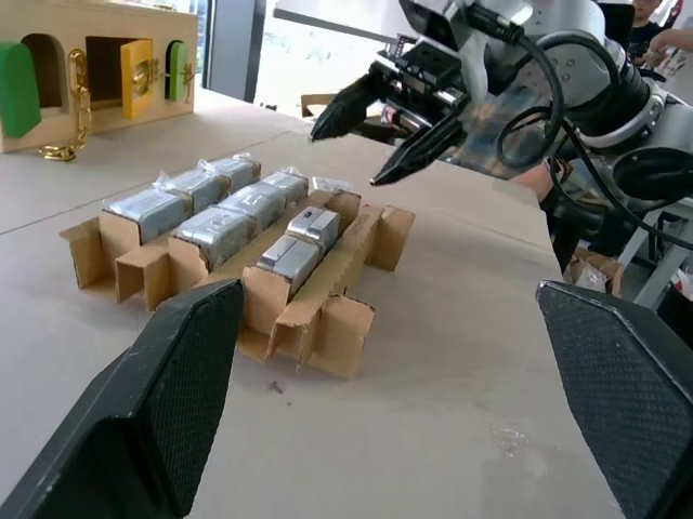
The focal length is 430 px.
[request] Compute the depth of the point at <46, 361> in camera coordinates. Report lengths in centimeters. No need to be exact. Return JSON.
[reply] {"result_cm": 20}
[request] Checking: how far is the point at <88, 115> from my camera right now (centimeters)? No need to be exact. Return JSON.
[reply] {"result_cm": 43}
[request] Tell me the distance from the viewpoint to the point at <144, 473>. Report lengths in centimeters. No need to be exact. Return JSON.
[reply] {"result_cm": 6}
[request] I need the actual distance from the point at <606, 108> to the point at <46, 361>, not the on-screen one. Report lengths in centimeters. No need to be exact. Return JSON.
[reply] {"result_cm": 41}
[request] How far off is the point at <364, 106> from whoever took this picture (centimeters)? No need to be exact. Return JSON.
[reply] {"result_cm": 33}
